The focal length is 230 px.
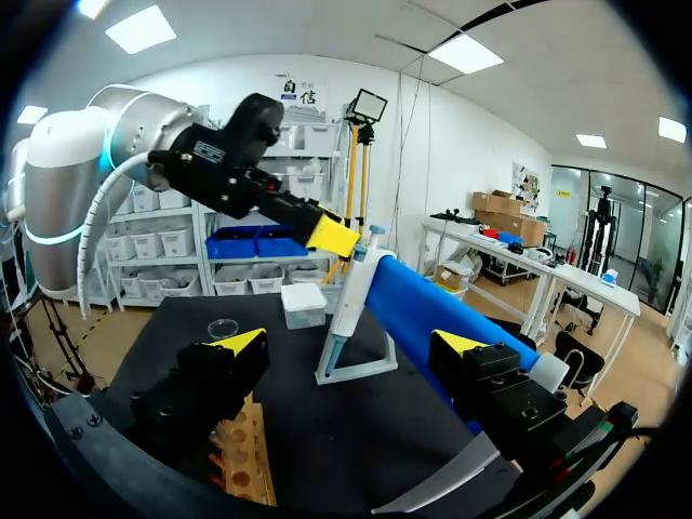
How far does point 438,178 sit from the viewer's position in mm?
2706

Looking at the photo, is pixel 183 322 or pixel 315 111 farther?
pixel 315 111

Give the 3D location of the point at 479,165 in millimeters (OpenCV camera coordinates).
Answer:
(1947, -1309, 2875)

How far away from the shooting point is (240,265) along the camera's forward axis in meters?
2.00

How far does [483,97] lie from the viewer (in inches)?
89.62

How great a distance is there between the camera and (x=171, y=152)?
0.13 metres

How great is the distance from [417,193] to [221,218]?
2262mm

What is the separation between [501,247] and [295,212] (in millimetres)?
1850

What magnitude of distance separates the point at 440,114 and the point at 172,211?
320.5 cm

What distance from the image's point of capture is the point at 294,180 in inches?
63.67

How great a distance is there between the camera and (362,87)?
6.807 ft

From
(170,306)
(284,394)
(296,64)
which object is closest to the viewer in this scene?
(284,394)

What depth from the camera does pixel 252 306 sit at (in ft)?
2.05

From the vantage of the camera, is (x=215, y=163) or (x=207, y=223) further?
(x=207, y=223)

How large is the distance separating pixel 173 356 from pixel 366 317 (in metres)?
0.51

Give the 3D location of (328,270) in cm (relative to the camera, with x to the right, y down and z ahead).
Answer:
(-23.8, 19.2, 240.6)

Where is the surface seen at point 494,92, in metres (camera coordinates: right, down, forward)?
(1.910, -2.125, 2.004)

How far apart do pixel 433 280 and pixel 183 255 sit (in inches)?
93.57

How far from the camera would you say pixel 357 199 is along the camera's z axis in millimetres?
2362

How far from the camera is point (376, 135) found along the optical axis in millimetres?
2298

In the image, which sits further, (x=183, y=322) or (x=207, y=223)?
(x=207, y=223)

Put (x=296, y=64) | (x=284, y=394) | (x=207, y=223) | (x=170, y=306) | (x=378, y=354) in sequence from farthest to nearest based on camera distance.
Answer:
1. (x=296, y=64)
2. (x=207, y=223)
3. (x=170, y=306)
4. (x=378, y=354)
5. (x=284, y=394)

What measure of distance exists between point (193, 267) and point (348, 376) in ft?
6.70
